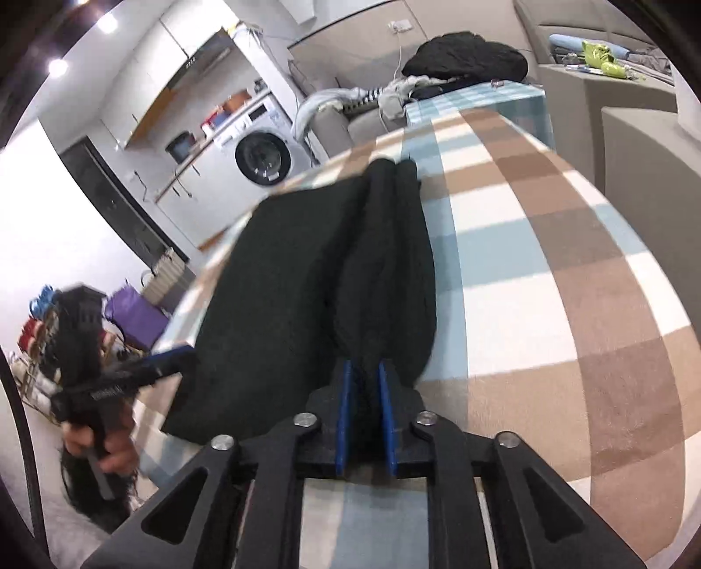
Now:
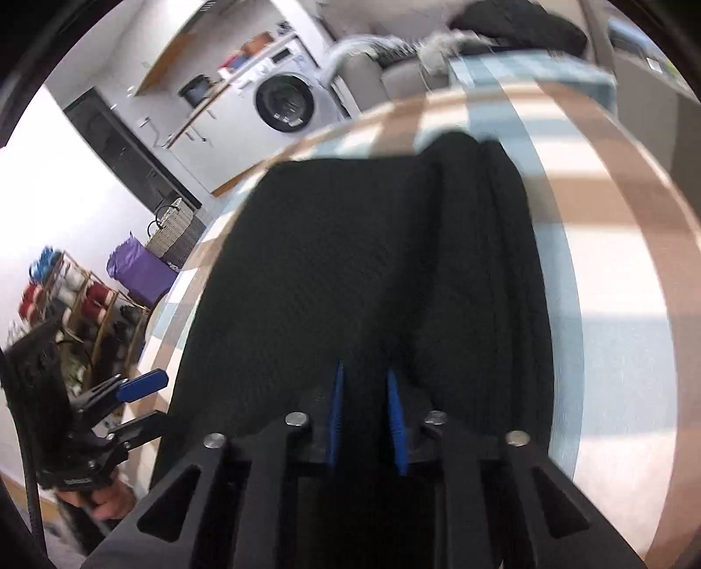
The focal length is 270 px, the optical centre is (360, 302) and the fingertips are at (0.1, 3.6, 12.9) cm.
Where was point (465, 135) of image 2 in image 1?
[386, 160]
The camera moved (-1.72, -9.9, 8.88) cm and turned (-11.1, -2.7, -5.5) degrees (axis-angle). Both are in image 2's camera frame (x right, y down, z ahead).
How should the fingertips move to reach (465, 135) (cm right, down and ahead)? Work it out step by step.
Same point in image 1: (386, 160)
Lens distortion: too large to triangulate
Estimated depth ≈ 18.9 cm
Right of the camera ≈ 9.1 cm
Down from the camera ≈ -14.6 cm
Offset = (right, down, depth) - fingertips = (9.1, -14.6, 18.9) - (0.1, 3.6, 12.9) = (9.0, -18.2, 6.0) cm
Between the fingers? no
